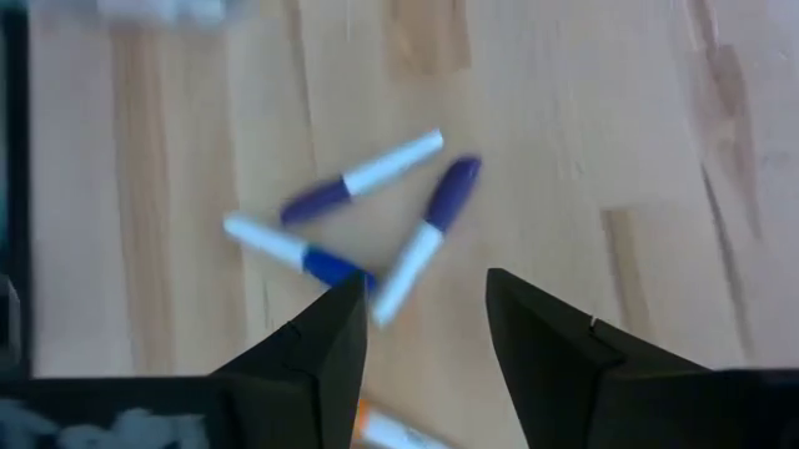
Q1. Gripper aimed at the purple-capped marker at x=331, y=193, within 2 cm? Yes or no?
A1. no

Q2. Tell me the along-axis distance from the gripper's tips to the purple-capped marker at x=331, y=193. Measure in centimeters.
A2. 9.4 cm

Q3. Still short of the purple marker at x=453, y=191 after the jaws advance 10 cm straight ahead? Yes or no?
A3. no

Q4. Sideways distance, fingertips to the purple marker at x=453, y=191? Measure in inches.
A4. 0.6 in to the right

